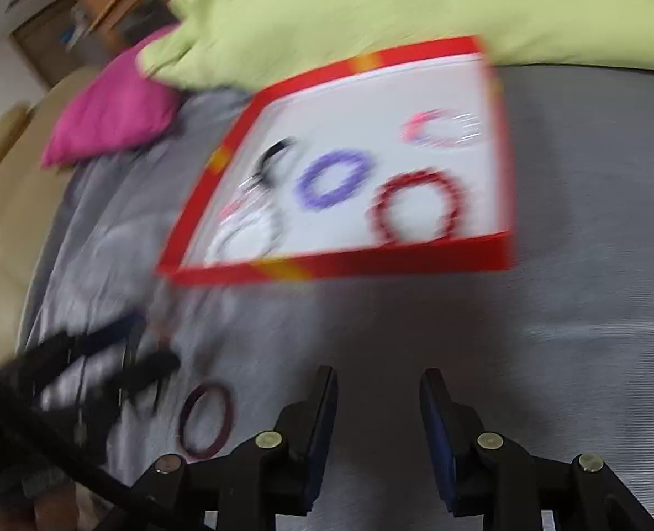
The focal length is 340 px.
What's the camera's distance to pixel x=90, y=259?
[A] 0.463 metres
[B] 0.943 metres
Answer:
A
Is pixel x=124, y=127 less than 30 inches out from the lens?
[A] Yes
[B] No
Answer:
A
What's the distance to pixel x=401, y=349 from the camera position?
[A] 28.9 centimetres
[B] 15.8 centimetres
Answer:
B
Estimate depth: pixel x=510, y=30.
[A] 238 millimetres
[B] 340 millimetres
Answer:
A
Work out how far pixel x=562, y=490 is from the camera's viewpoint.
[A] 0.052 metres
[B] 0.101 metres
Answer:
A
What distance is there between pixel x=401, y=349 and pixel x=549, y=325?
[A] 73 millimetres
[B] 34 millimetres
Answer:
A
